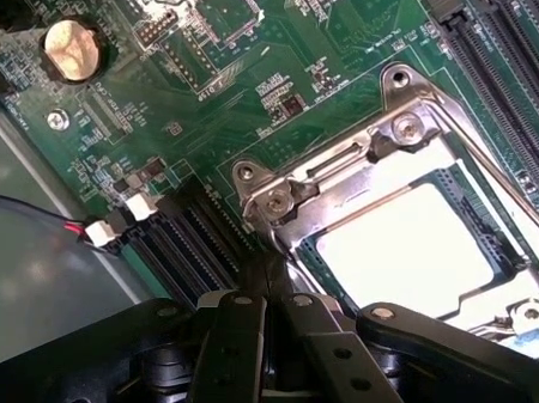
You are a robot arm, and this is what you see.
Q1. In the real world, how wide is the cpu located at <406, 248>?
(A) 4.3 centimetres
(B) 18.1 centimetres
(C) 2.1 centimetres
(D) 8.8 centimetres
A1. A

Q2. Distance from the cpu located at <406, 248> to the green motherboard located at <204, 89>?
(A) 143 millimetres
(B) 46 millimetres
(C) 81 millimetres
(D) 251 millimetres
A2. C

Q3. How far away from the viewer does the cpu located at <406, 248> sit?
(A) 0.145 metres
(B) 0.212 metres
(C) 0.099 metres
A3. A

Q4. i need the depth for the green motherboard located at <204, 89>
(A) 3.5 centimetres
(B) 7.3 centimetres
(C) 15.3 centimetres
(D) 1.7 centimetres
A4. C

